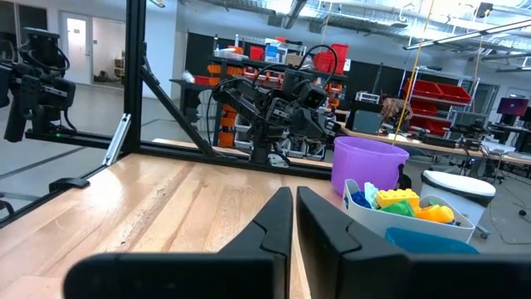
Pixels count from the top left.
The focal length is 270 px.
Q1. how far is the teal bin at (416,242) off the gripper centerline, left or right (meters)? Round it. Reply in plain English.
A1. 0.22 m right to line up with the teal bin at (416,242).

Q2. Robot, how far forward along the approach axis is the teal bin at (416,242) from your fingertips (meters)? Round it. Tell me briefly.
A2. 0.24 m along the approach axis.

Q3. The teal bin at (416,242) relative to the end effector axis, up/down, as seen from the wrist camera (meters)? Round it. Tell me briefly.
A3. Just 0.22 m down.

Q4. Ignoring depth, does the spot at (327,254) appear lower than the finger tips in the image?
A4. Yes.

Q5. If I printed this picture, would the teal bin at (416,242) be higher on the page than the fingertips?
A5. No.

